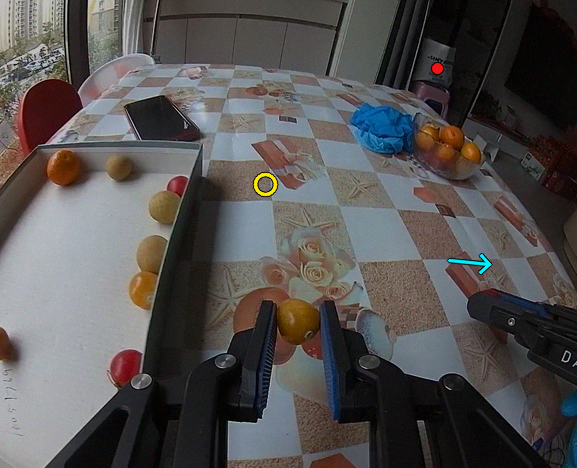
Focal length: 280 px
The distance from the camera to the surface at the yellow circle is 0.260m.
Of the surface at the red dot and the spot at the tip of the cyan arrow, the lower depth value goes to the spot at the tip of the cyan arrow.
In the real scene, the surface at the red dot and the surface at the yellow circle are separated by 1.778m, point to point.
